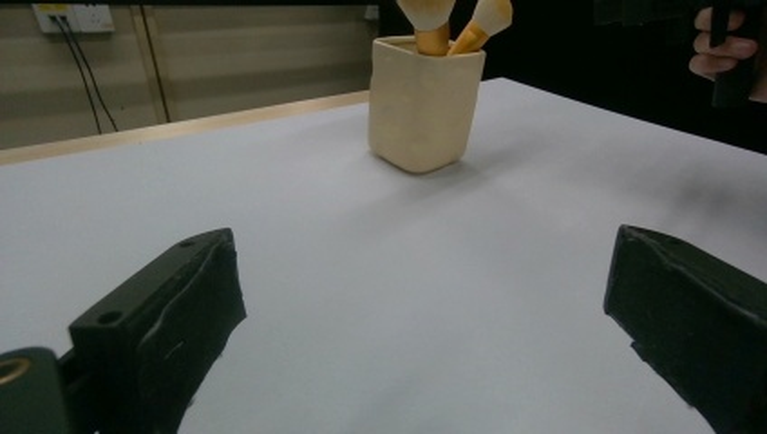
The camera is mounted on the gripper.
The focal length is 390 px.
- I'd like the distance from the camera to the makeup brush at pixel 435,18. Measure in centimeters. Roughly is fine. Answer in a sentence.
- Looking through the camera, the makeup brush at pixel 435,18 is about 28 cm away.
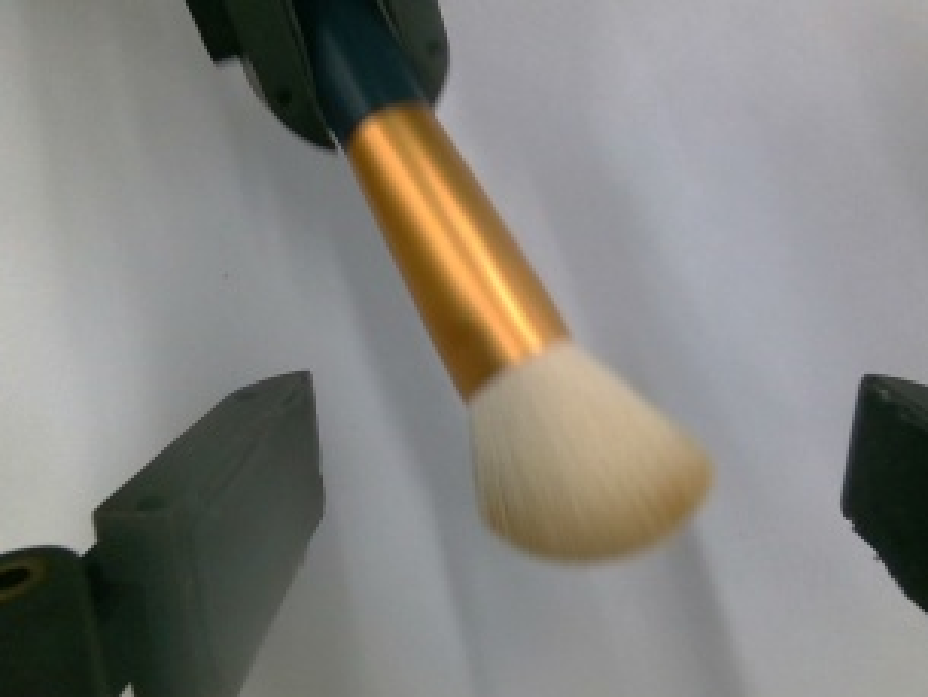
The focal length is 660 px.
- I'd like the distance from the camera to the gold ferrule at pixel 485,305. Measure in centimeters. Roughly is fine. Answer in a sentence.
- Looking through the camera, the gold ferrule at pixel 485,305 is about 10 cm away.
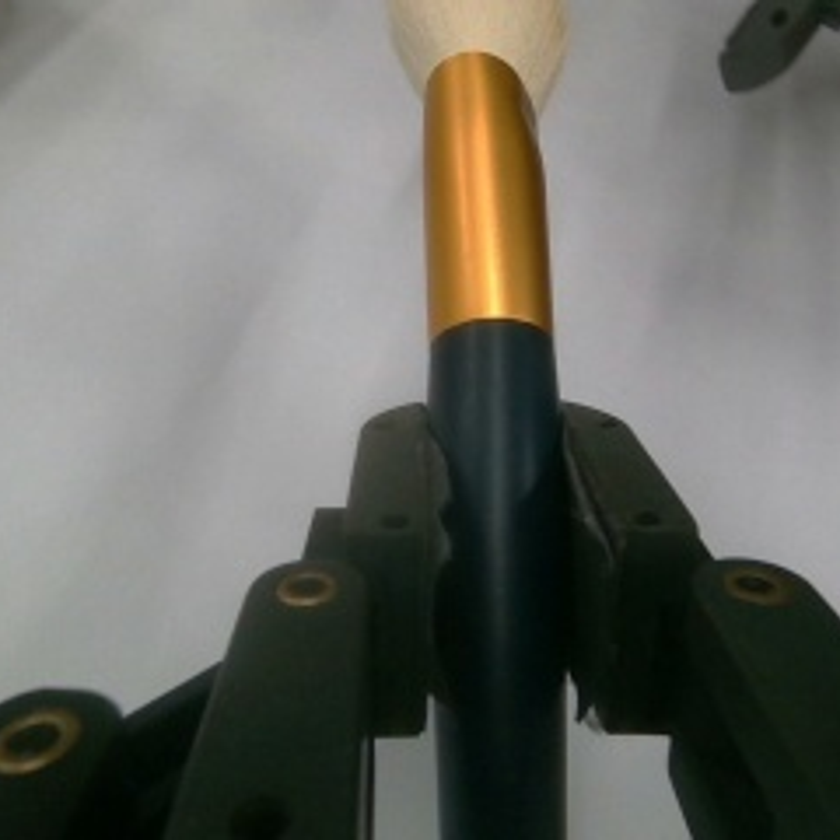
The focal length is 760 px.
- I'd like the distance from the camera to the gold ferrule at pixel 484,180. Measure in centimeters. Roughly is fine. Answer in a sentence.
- Looking through the camera, the gold ferrule at pixel 484,180 is about 9 cm away.
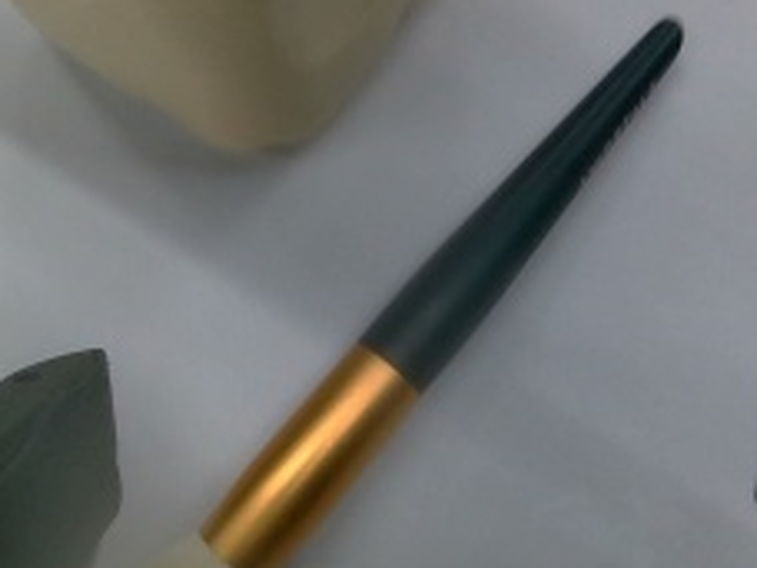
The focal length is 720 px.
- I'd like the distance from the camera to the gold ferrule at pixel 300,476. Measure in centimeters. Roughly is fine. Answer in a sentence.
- Looking through the camera, the gold ferrule at pixel 300,476 is about 13 cm away.
